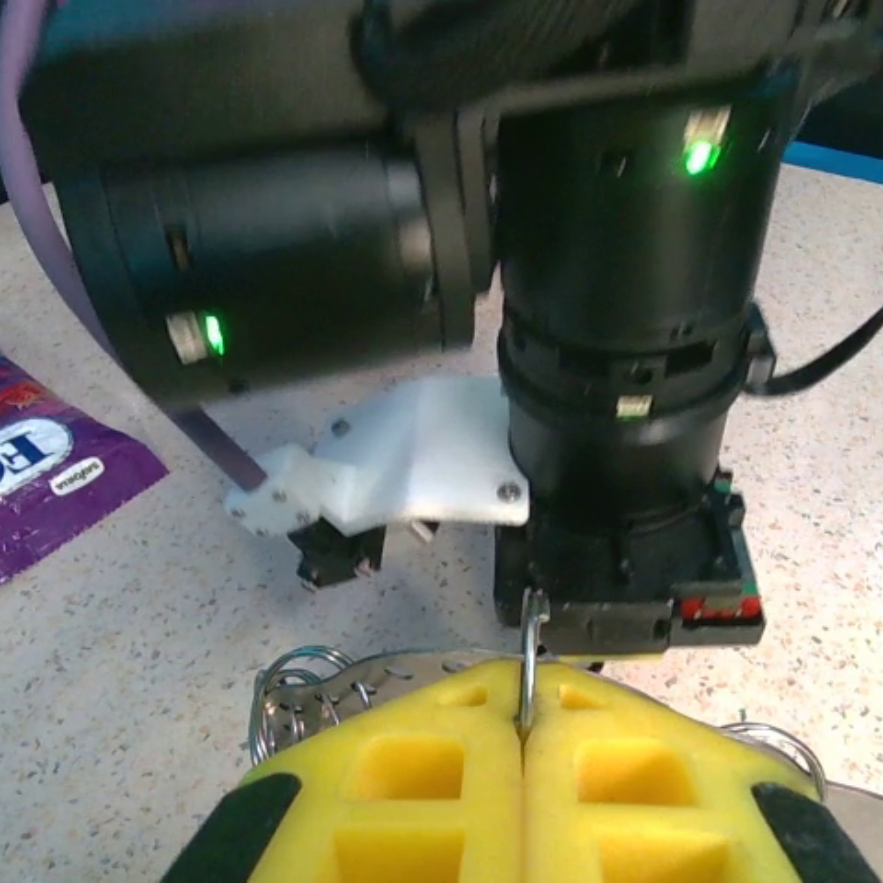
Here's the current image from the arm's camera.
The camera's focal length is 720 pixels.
remaining end effector advance to the purple snack packet at pixel <26, 473> (cm) ... 20.7
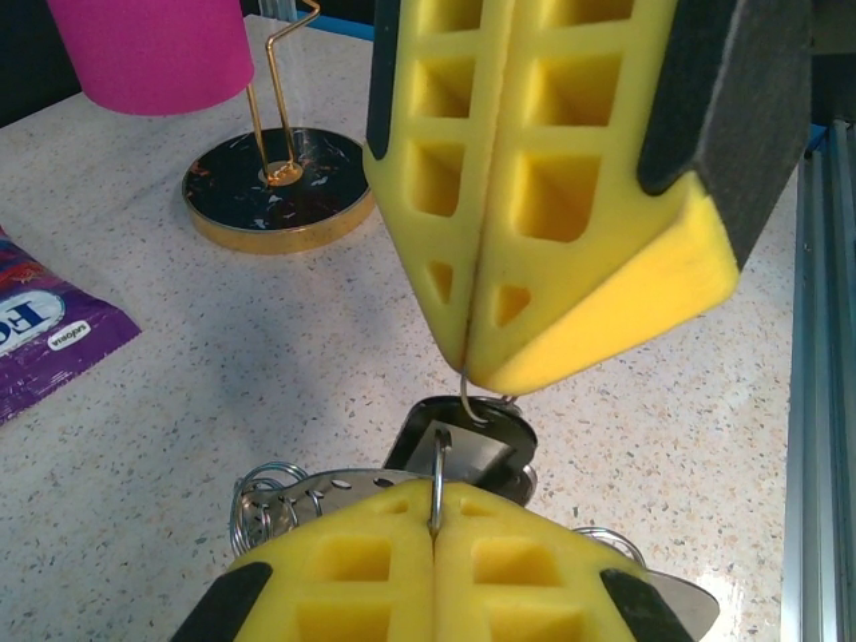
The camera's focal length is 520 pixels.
remaining end effector advance to the key at pixel <491, 454> (cm) ... 1.3
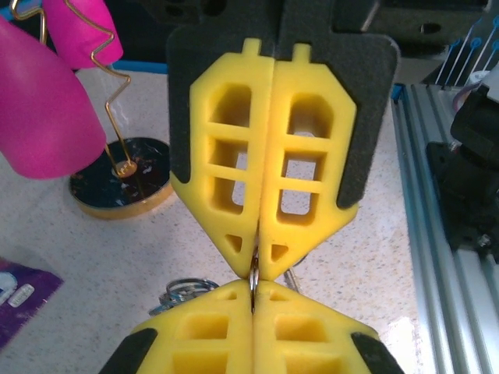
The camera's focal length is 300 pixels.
remaining end effector advance to the purple snack packet at pixel <26, 287> (cm) ... 16.3
